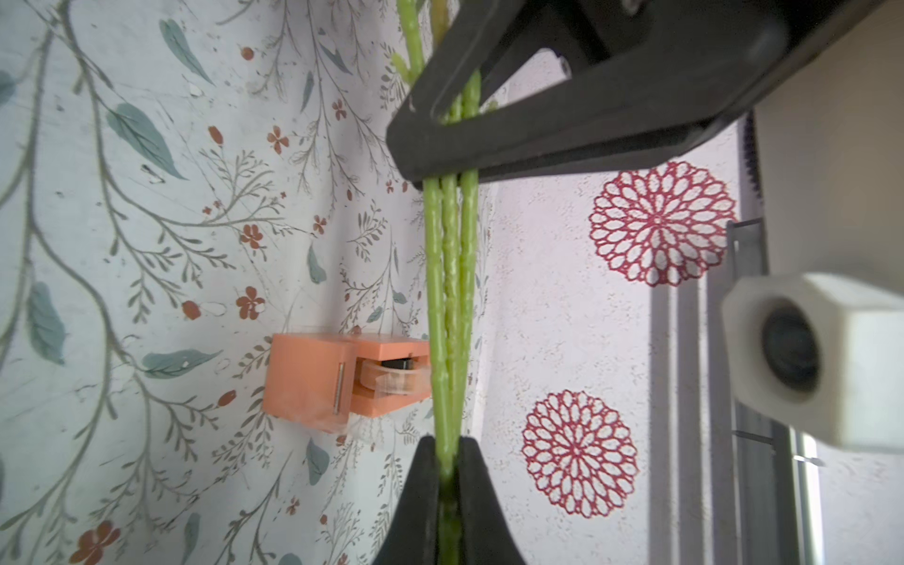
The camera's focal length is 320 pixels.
The TCP must translate sideways to align with the orange dispenser at (327, 377), by 6.7 cm left.
The estimated depth of the orange dispenser at (327, 377) from the camera is 17.2 cm.
